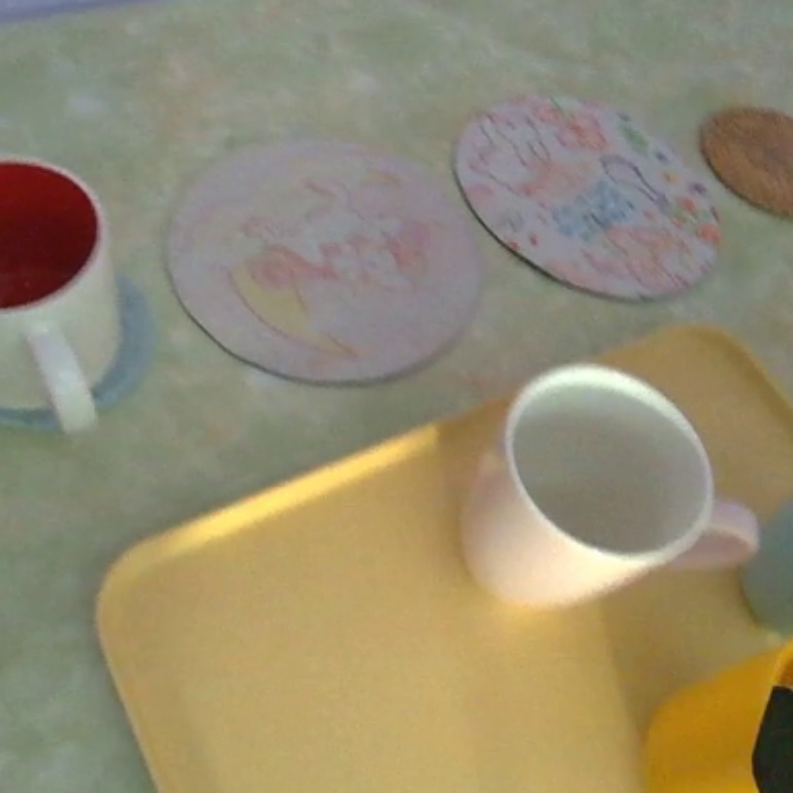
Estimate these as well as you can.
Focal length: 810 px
<question>If the image were rotated by two quarter turns, would the patterned round coaster @ (586, 196) sit on the left or right?</question>
<answer>Left</answer>
<question>Which direction, right or left, would a camera pan that heads toward the small brown coaster @ (773, 159)?</question>
<answer>Right</answer>
